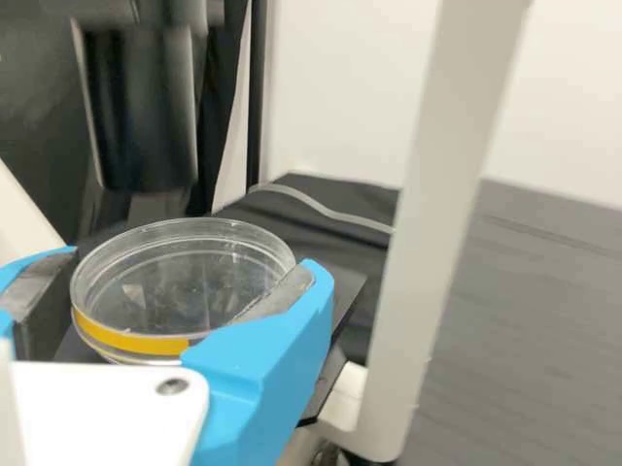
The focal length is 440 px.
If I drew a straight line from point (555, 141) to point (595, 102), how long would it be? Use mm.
The real-world distance between point (555, 141) and point (595, 102) is approximately 78 mm.
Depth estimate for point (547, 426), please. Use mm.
Point (547, 426) is at a depth of 249 mm.
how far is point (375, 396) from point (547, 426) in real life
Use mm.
The distance separating point (547, 426) and point (375, 396) is roughly 134 mm.
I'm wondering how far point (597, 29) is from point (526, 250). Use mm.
In the real scene, point (526, 250) and point (597, 29) are separated by 425 mm, point to point.
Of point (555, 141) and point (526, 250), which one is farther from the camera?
Of point (526, 250) and point (555, 141), the camera is farther from point (555, 141).
